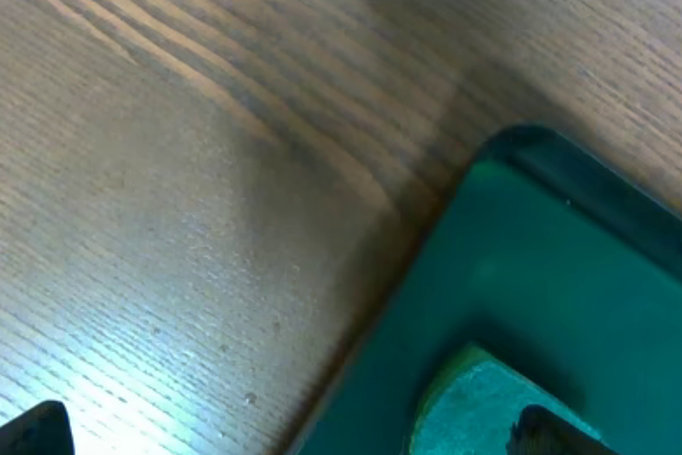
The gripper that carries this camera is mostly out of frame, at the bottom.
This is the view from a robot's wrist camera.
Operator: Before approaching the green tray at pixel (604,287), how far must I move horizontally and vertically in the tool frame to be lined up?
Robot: right 144 millimetres, down 65 millimetres
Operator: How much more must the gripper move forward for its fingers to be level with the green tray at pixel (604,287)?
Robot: 153 millimetres
